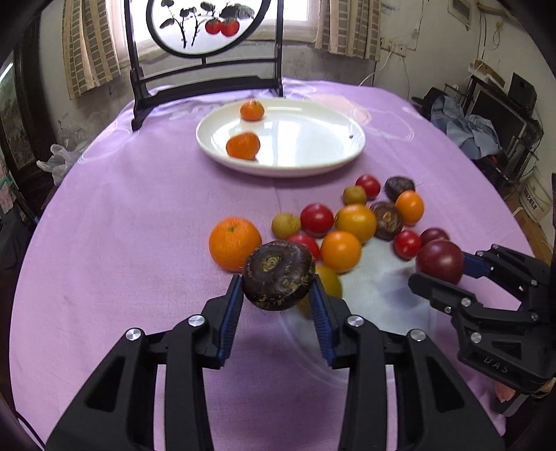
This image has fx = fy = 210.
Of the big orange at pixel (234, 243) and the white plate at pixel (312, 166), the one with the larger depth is the white plate.
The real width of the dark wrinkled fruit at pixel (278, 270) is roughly 3.8 cm.
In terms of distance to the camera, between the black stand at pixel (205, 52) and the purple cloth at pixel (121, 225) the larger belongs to the black stand.
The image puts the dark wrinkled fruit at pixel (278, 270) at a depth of 10.5 cm.
